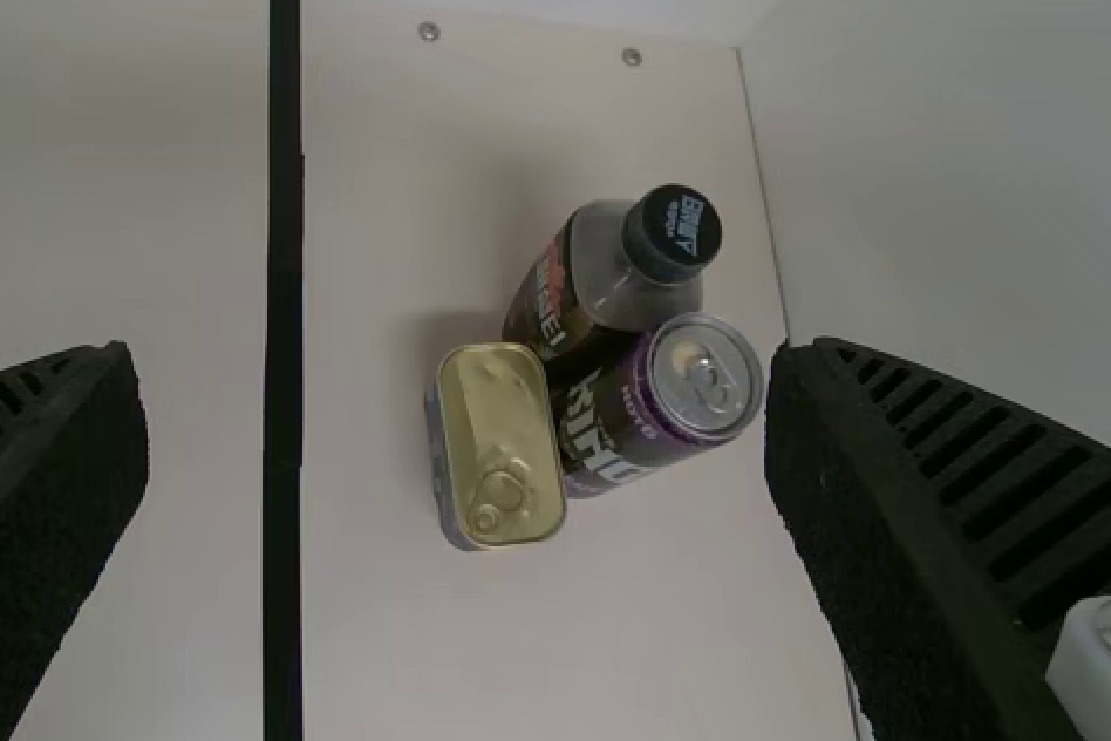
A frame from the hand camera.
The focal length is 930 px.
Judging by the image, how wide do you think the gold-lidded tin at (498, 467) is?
About 6.2 centimeters across.
